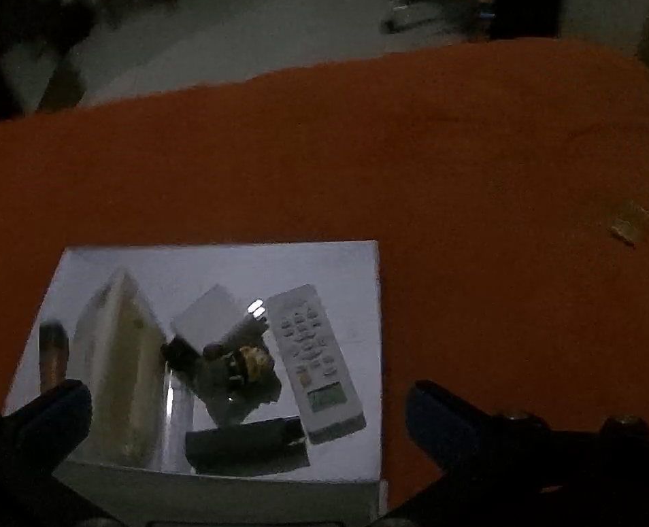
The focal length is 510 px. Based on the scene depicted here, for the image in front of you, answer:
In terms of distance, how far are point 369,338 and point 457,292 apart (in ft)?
0.36

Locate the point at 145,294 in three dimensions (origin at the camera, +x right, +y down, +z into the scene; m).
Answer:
(-0.188, 0.033, 0.514)

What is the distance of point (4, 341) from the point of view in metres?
0.51

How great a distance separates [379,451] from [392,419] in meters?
0.04

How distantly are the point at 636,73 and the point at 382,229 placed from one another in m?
0.56

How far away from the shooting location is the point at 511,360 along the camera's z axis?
1.466 ft

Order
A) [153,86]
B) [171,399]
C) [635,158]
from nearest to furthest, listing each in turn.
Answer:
[171,399]
[635,158]
[153,86]

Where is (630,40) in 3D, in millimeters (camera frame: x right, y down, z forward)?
(610, -426, 794)

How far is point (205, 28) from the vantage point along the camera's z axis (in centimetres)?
200.6

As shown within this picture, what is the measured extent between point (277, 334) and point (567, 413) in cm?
27.3

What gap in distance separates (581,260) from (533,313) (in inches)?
3.72

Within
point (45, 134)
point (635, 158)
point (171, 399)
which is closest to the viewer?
point (171, 399)

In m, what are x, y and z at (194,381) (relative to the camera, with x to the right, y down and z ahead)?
(-0.111, 0.102, 0.421)

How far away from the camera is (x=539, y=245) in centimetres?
52.4

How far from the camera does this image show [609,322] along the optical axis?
0.46m

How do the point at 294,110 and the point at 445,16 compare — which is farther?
the point at 445,16

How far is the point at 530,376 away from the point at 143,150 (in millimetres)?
592

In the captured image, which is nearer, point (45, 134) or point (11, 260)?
point (11, 260)

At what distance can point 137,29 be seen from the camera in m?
2.14

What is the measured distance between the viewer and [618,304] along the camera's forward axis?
0.47 metres

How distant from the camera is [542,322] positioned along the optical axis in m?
0.47

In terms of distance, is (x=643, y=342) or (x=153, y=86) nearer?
(x=643, y=342)

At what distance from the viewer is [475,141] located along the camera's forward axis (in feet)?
2.08
